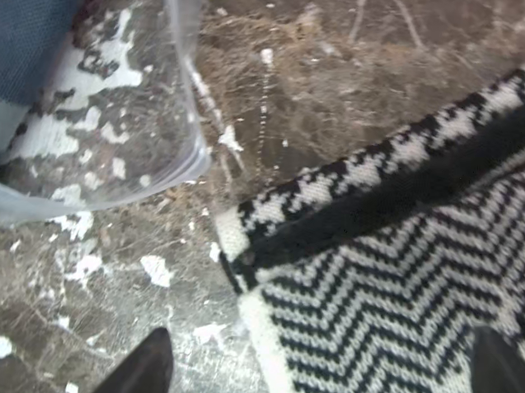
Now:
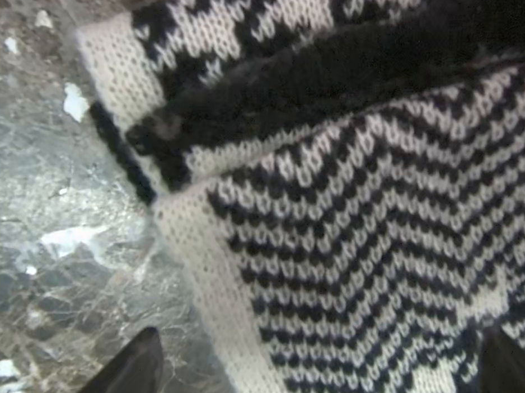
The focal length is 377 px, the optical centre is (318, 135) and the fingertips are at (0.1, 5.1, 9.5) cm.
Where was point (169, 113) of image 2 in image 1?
[249, 251]
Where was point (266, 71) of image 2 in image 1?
[294, 227]
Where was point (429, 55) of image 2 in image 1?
[383, 210]
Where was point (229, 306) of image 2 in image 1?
[274, 362]
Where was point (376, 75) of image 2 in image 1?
[350, 224]
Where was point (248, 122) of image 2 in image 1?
[285, 254]
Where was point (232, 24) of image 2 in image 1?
[280, 206]
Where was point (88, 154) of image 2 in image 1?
[218, 280]
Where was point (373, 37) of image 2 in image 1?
[349, 204]
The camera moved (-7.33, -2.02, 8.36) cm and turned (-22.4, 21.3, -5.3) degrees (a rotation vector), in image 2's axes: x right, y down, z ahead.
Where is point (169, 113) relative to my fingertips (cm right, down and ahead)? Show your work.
In image 1: (249, 251)
Lens distortion: small
Without the rotation = (249, 251) rotated by (22.4, -21.3, 5.3) degrees = (86, 90)
Disparity in x = 86 − 169 = -83 px
Pixels from centre = 86 − 318 = -232 px
Depth = (focal length × move right − pixels from centre × move ahead) ÷ disparity = (377 × (-7.33) − (-232) × 8.36) ÷ (-83) = (-2763.41 − (-1939.52)) ÷ (-83) = -823.89 ÷ (-83) = 9.9 cm
Right of the camera = (x − centre x) × depth ÷ focal length = (169 − 318) × 9.9 ÷ 377 = -3.9 cm
Down from the camera = (y − centre y) × depth ÷ focal length = (113 − 135) × 9.9 ÷ 377 = -0.6 cm
Offset = (right, down, depth) − fingertips = (-3.9, -0.6, 9.9) − (0.1, 5.1, 9.5) = (-4.0, -5.7, 0.4) cm
Would closing now pinch that exact spot? no
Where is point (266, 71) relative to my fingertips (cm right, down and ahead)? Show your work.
In image 1: (294, 227)
Lens distortion: small
Without the rotation = (294, 227) rotated by (22.4, -21.3, 5.3) degrees = (140, 68)
Disparity in x = 140 − 266 = -126 px
Pixels from centre = 140 − 318 = -178 px
Depth = (focal length × move right − pixels from centre × move ahead) ÷ disparity = (377 × (-7.33) − (-178) × 8.36) ÷ (-126) = (-2763.41 − (-1488.08)) ÷ (-126) = -1275.33 ÷ (-126) = 10.1 cm
Right of the camera = (x − centre x) × depth ÷ focal length = (266 − 318) × 10.1 ÷ 377 = -1.4 cm
Down from the camera = (y − centre y) × depth ÷ focal length = (71 − 135) × 10.1 ÷ 377 = -1.7 cm
Offset = (right, down, depth) − fingertips = (-1.4, -1.7, 10.1) − (0.1, 5.1, 9.5) = (-1.5, -6.8, 0.6) cm
Would closing now pinch that exact spot? no
